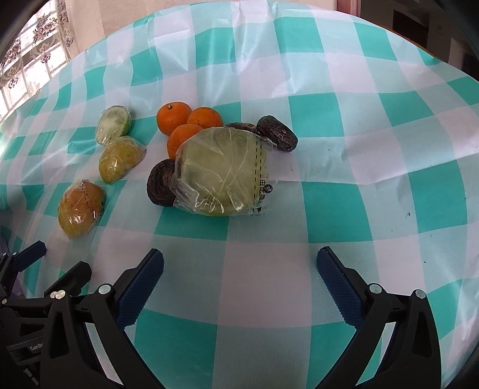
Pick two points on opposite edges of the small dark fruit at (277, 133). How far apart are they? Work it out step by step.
True span ≈ 4.1 cm
Endpoints: (259, 119), (295, 148)
Span in the image = √((295 − 259)² + (148 − 119)²) = 46 px
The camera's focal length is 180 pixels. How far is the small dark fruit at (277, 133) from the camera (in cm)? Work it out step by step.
Distance from the camera = focal length × true span / span in the image = 180 × 4.1 / 46 = 16.0 cm
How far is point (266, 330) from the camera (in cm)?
9.0
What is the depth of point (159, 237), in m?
0.130
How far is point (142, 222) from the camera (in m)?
0.138
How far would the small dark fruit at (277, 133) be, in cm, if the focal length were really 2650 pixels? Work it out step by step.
Distance from the camera = focal length × true span / span in the image = 2650 × 4.1 / 46 = 236.2 cm
